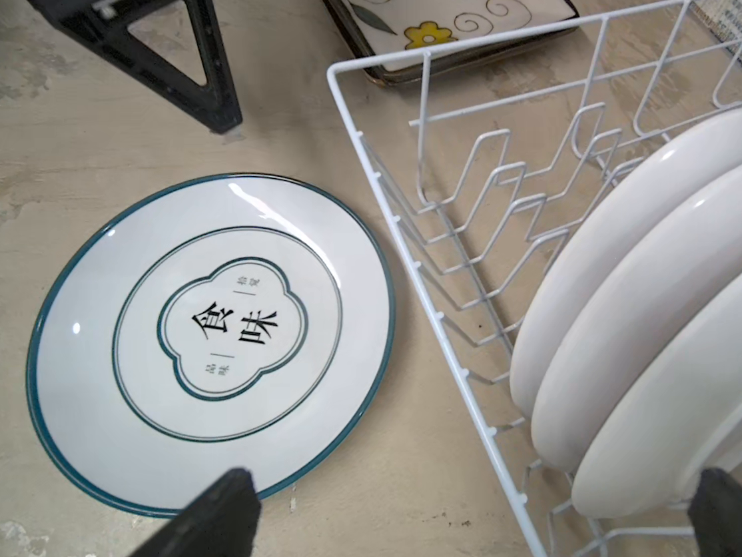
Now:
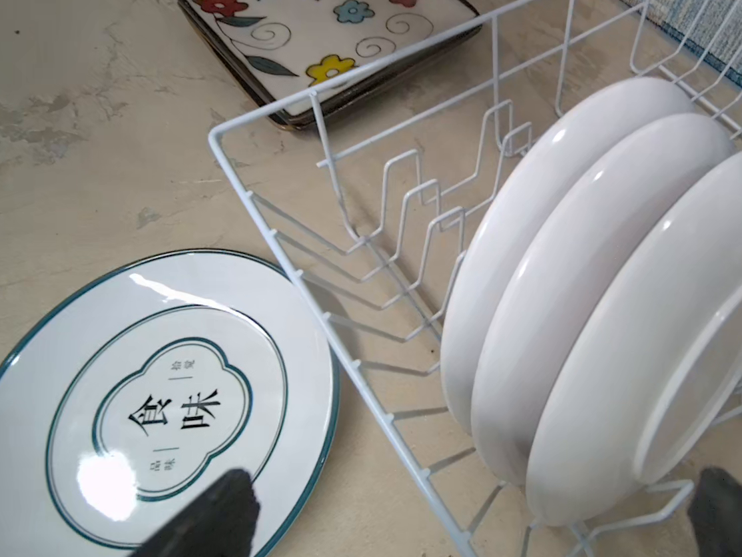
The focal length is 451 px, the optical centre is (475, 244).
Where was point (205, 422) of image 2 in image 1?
[261, 339]
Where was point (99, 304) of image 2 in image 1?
[182, 206]
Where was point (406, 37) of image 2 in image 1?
[504, 21]
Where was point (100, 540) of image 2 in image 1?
[152, 423]
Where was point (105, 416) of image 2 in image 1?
[171, 311]
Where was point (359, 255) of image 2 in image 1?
[425, 219]
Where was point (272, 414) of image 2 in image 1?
[324, 347]
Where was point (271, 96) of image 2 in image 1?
[370, 48]
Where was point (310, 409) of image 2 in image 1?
[360, 352]
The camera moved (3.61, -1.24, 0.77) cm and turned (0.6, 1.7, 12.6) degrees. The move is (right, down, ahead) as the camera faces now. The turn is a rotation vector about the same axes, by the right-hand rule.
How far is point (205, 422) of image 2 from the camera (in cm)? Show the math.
Same point in image 1: (261, 339)
Lens distortion: small, but non-square pixels can throw off triangulation
Depth: about 27.5 cm
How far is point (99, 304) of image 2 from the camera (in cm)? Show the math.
Same point in image 1: (182, 206)
Lens distortion: small
With the camera's turn undone = (182, 206) rotated by (-0.6, -1.7, -12.6) degrees = (162, 278)
Disparity in x = 162 - 99 = 63 px
Pixels from centre = 162 - 475 = -313 px
Depth = (focal length * move right - pixels from centre * move ahead) / disparity = (451 * 3.61 - (-313) * 0.77) / 63 = (1628.11 - (-241.01)) / 63 = 1869.12 / 63 = 29.7 cm
